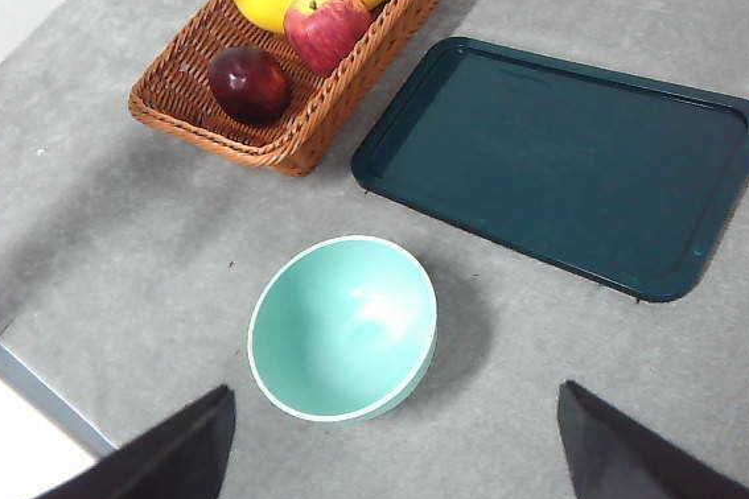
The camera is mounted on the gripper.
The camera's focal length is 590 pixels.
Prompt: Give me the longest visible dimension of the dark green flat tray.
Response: roughly 27.0cm

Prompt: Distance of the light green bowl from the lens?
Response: roughly 41.6cm

